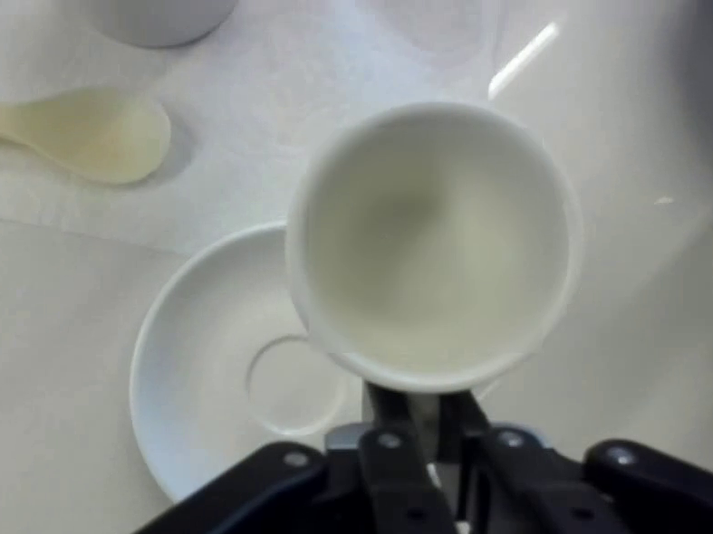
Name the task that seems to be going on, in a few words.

placing a cup on a saucer

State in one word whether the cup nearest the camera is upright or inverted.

upright

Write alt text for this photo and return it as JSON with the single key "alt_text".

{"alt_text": "A black robot gripper holds a white cup above a pale surface, with a white saucer and a cream-coloured spoon nearby."}

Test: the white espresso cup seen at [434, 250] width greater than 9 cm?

No

